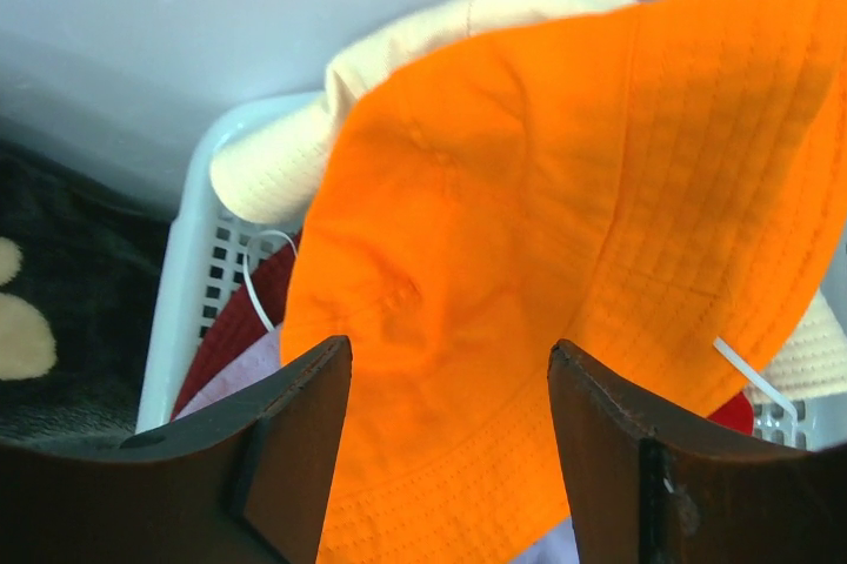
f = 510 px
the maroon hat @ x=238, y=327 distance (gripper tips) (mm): 150
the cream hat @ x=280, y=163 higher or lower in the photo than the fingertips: higher
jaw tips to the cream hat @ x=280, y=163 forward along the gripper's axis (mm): 107
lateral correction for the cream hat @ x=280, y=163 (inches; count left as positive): 3.0
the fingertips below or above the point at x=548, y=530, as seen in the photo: above
